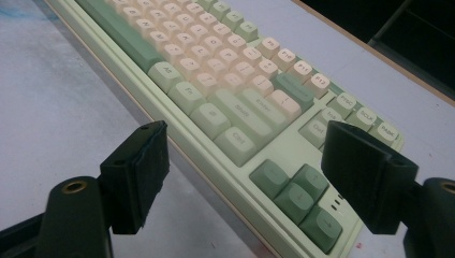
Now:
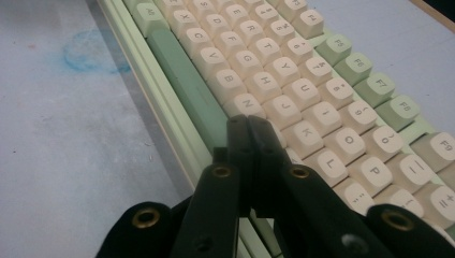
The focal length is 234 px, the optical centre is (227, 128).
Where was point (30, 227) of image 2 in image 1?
out of view
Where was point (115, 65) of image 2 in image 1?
[44, 15]
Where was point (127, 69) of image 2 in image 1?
[55, 18]
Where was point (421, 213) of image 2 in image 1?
[252, 70]
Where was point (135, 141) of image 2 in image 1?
[68, 56]
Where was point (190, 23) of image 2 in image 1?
out of view
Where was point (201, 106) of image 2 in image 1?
[112, 24]
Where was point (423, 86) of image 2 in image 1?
[282, 36]
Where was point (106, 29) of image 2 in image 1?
out of view
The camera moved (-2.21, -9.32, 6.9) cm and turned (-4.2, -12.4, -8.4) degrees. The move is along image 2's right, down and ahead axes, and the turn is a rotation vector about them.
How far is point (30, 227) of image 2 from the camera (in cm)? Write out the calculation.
Match in image 1: out of view, so can't triangulate
Depth ≈ 10.0 cm
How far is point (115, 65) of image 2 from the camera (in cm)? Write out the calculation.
Match in image 1: (44, 15)
Lens distortion: small
Corrected for the turn = (44, 15) rotated by (4.2, 12.4, 8.4) degrees = (126, -12)
Parallax in y = -12 - 65 = -77 px
Pixels from centre = -12 - 128 = -140 px
Depth = (focal length × move down - pixels from centre × move ahead) / parallax = (234 × (-9.32) - (-140) × 6.9) / (-77) = (-2180.88 - (-966)) / (-77) = -1214.88 / (-77) = 15.8 cm
